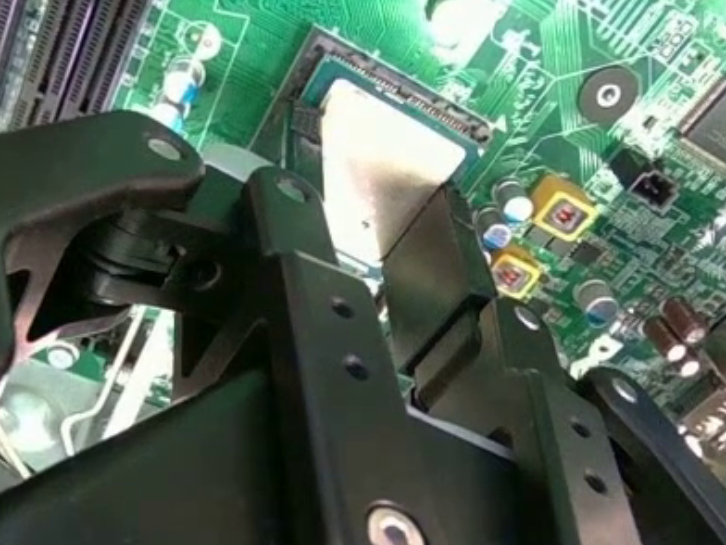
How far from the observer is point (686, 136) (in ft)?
0.528

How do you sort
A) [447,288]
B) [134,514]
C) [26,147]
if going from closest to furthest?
[134,514] < [26,147] < [447,288]

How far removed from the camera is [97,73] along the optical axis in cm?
14.1

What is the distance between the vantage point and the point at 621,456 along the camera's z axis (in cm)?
11.8

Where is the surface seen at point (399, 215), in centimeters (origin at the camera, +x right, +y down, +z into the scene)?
(0.8, -1.2, 16.1)

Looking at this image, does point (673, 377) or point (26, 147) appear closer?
point (26, 147)

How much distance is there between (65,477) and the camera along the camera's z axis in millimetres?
62

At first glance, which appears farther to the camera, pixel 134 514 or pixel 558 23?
pixel 558 23

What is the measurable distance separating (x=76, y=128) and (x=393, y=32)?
2.63 inches

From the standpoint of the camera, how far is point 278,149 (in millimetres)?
155

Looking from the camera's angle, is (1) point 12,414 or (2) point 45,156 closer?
(2) point 45,156

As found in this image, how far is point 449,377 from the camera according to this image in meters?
0.128

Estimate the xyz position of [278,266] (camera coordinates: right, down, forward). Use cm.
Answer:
(-1.1, -0.1, 9.7)

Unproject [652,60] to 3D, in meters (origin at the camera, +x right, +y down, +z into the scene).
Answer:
(0.057, -0.042, 0.152)

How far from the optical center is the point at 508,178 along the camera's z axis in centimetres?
16.5

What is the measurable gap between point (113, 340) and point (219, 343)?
0.076 metres

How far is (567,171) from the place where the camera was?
0.540 feet

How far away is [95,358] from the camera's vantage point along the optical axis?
7.20 inches

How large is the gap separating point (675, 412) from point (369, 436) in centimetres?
15.8

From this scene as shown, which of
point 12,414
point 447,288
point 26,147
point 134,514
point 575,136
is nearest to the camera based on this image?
point 134,514

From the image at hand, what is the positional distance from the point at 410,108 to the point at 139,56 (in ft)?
0.178

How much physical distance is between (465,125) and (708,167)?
5.6 centimetres

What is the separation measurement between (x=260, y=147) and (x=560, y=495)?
97 mm
